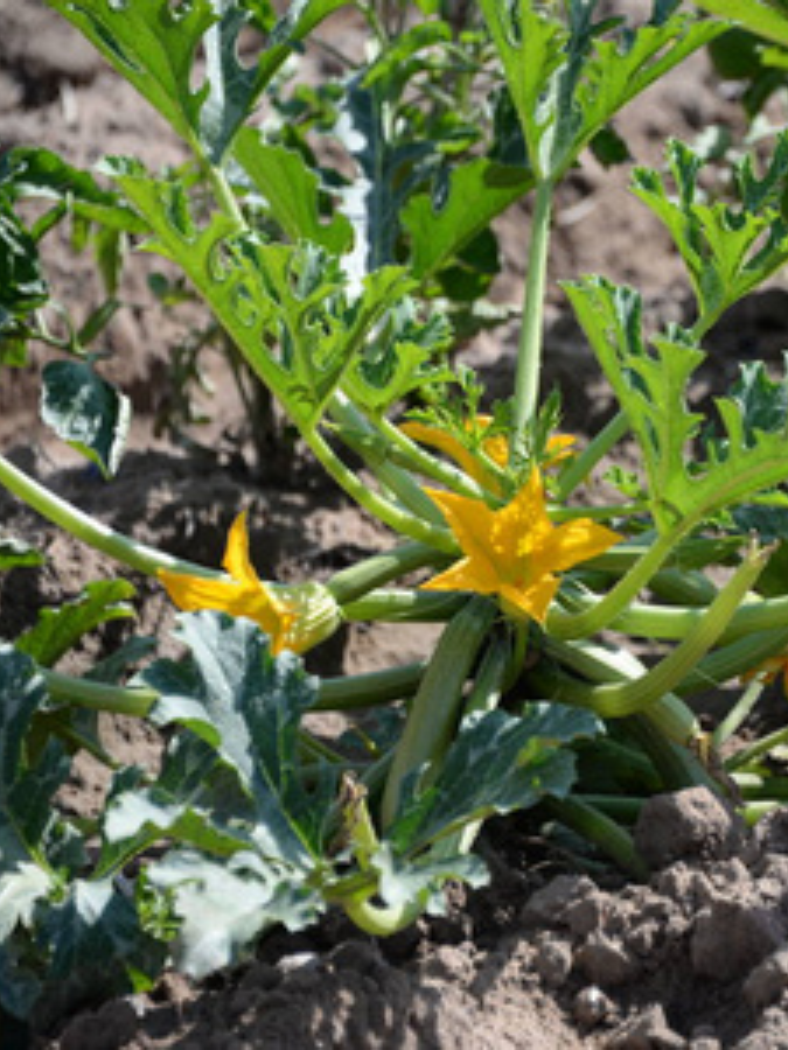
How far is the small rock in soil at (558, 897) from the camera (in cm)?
234.0
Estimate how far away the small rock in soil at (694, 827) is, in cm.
238.0
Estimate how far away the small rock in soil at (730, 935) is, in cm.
229.2
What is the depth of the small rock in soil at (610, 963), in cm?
229.8
